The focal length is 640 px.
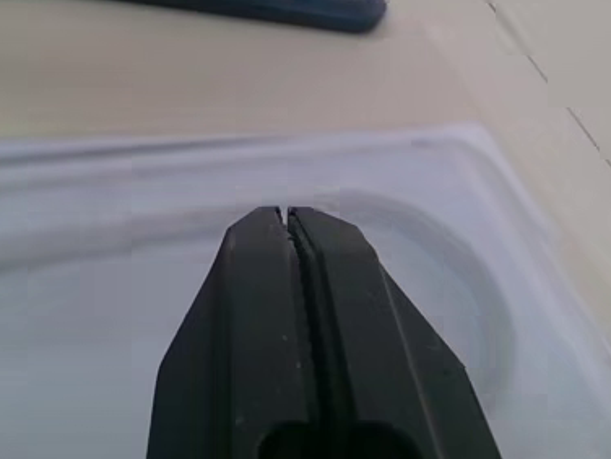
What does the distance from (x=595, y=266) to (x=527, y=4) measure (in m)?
0.13

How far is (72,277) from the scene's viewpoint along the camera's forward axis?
0.12 metres

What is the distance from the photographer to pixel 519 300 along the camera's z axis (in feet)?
0.58

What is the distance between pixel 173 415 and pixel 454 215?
0.14 m

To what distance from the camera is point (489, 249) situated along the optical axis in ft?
0.60

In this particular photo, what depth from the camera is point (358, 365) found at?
63 millimetres

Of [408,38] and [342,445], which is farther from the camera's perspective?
[408,38]

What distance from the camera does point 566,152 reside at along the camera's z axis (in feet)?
0.76

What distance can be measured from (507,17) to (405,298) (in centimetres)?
22.6

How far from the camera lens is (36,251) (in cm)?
12.5

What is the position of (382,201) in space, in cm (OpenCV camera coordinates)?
(2.0, -0.8, 17.2)

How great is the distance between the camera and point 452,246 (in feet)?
0.58

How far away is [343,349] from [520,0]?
0.26m

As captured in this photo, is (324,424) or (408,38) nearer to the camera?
(324,424)

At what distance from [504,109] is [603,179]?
40 millimetres

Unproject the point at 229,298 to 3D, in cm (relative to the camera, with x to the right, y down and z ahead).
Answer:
(-0.8, 0.7, 6.8)

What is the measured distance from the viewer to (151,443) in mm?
62

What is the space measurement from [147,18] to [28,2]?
0.04 metres

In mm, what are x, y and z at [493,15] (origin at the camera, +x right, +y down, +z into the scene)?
(76, -87, 266)

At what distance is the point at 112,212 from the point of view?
5.34 inches
